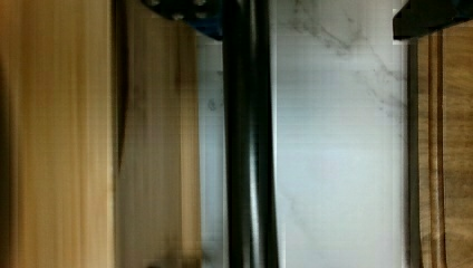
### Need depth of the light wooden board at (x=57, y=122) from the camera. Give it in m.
0.108 m.

